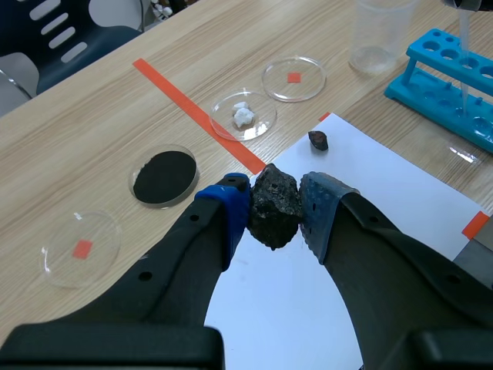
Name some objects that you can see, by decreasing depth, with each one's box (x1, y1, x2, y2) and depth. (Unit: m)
dark blue chair: [0, 0, 140, 94]; 0.928 m
clear petri dish: [262, 56, 327, 103]; 0.442 m
clear petri dish: [210, 89, 277, 141]; 0.424 m
white chunk: [234, 108, 255, 129]; 0.399 m
black powder: [133, 151, 196, 204]; 0.378 m
clear petri dish: [128, 144, 200, 209]; 0.378 m
blue test tube rack: [385, 29, 493, 153]; 0.371 m
clear plastic cup: [350, 0, 419, 74]; 0.371 m
clear petri dish: [41, 211, 121, 288]; 0.347 m
white paper sheet: [206, 114, 481, 370]; 0.285 m

